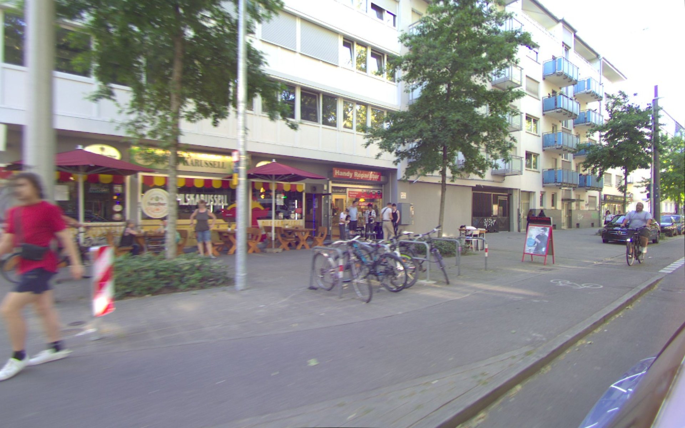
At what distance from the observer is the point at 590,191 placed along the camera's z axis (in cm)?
3409

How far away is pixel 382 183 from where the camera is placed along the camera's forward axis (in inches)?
713

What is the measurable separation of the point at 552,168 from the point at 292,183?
73.4 ft

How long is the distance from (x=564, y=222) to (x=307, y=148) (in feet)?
86.5

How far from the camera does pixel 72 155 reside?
840cm

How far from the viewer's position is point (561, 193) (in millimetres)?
29802

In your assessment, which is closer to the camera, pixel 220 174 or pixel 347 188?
pixel 220 174

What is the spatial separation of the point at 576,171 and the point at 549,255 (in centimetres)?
2021

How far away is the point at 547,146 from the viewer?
27766mm

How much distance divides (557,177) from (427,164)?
70.2 ft

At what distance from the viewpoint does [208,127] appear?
11755 mm

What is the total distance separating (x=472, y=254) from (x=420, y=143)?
3.96 metres

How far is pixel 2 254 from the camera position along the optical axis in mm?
3129

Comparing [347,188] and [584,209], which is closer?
[347,188]

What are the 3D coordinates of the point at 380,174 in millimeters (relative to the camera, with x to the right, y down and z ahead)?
(2125, -1666, 17548)

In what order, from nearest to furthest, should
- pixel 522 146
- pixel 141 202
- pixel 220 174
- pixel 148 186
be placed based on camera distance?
1. pixel 141 202
2. pixel 220 174
3. pixel 148 186
4. pixel 522 146

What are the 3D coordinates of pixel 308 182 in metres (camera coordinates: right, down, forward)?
(-1.27, -1.13, 15.42)

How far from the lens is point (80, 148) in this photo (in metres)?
9.07

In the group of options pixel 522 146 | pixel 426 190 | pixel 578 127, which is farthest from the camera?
pixel 578 127

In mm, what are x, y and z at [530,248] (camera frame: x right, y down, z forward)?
(5894, 1141, 10823)

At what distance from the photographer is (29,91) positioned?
531cm

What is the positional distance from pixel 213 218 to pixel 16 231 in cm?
755
